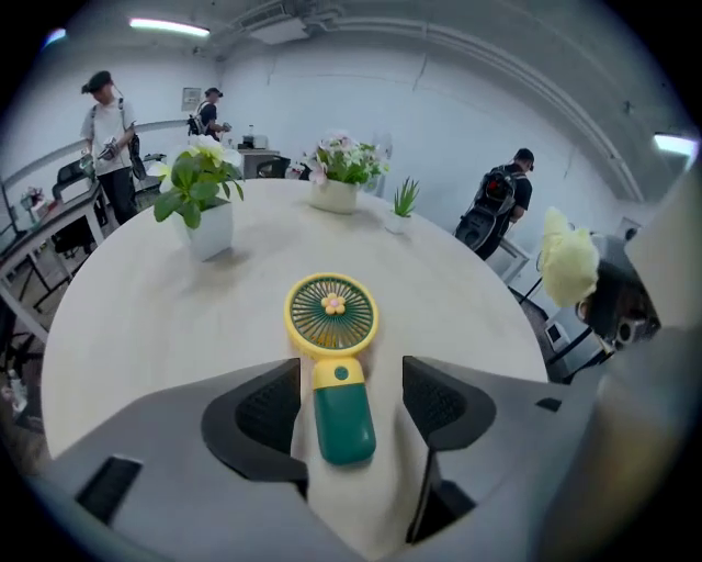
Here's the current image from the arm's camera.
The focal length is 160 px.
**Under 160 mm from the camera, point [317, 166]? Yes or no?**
No

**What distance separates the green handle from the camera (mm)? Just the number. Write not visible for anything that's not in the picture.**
73

